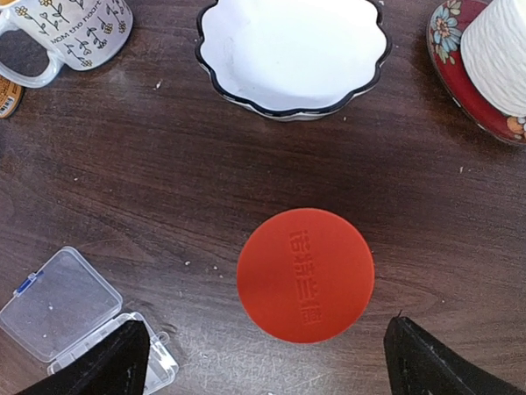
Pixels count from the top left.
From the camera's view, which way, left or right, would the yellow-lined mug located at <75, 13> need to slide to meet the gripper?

right

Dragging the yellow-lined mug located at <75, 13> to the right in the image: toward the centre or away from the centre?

toward the centre

